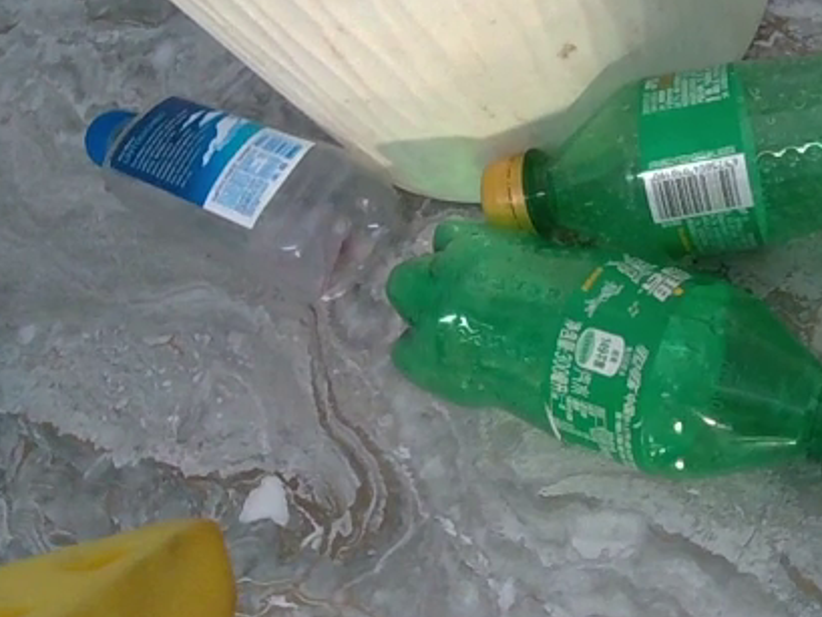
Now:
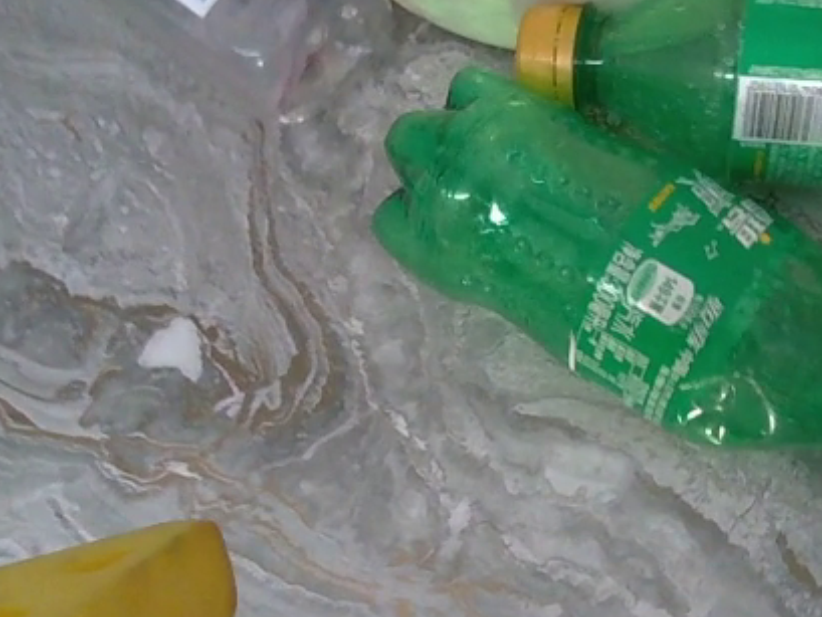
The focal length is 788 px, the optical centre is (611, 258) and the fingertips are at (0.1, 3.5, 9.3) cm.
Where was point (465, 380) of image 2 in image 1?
[496, 477]
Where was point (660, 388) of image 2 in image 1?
[621, 432]
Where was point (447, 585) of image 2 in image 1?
out of view
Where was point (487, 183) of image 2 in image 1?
[463, 302]
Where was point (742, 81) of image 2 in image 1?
[646, 176]
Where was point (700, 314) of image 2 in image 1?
[632, 361]
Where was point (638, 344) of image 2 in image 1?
[593, 399]
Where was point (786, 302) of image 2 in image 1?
[701, 337]
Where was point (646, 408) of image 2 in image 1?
[619, 455]
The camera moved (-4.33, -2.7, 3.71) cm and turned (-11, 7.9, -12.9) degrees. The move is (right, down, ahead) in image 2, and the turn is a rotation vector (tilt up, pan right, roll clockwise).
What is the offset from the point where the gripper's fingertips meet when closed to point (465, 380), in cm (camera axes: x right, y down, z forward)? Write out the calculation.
Same point in image 1: (496, 477)
Lens distortion: small
With the camera's turn undone = (496, 477) rotated by (11, -7.9, 12.9) degrees = (358, 283)
Parallax in x = 358 - 465 = -107 px
Pixels from centre = 358 - 611 = -253 px
Depth = (focal length · move right - pixels from centre · move ahead) / parallax = (788 · (-4.33) - (-253) · 3.71) / (-107) = (-3412.04 - (-938.63)) / (-107) = -2473.41 / (-107) = 23.1 cm
Right of the camera = (x - centre x) · depth / focal length = (465 - 611) · 23.1 / 788 = -4.3 cm
Down from the camera = (y - centre y) · depth / focal length = (380 - 258) · 23.1 / 788 = 3.6 cm
Offset = (right, down, depth) - fingertips = (-4.3, 3.6, 23.1) - (0.1, 3.5, 9.3) = (-4.4, 0.1, 13.8) cm
Would the fingertips close on that exact spot? no
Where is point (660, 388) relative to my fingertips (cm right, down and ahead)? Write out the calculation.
Same point in image 1: (621, 432)
Lens distortion: small
With the camera's turn undone = (621, 432) rotated by (11, -7.9, 12.9) degrees = (492, 266)
Parallax in x = 492 - 660 = -168 px
Pixels from centre = 492 - 611 = -119 px
Depth = (focal length · move right - pixels from centre · move ahead) / parallax = (788 · (-4.33) - (-119) · 3.71) / (-168) = (-3412.04 - (-441.49)) / (-168) = -2970.55 / (-168) = 17.7 cm
Right of the camera = (x - centre x) · depth / focal length = (660 - 611) · 17.7 / 788 = 1.1 cm
Down from the camera = (y - centre y) · depth / focal length = (388 - 258) · 17.7 / 788 = 2.9 cm
Offset = (right, down, depth) - fingertips = (1.1, 2.9, 17.7) - (0.1, 3.5, 9.3) = (1.0, -0.6, 8.4) cm
Would the fingertips close on that exact spot? no
